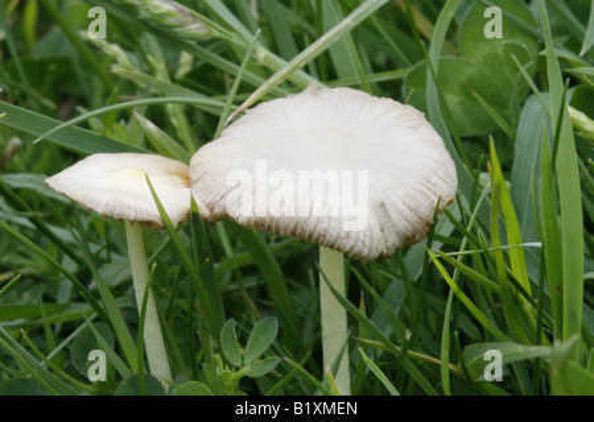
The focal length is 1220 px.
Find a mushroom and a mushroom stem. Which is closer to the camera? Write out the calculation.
Mushroom: at (328, 183), depth ≈ 19.4 cm
Mushroom stem: at (151, 313), depth ≈ 21.8 cm
Depths: 19.4 < 21.8
Closer: mushroom
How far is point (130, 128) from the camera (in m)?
0.257
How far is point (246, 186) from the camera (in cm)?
19.7
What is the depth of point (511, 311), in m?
0.211
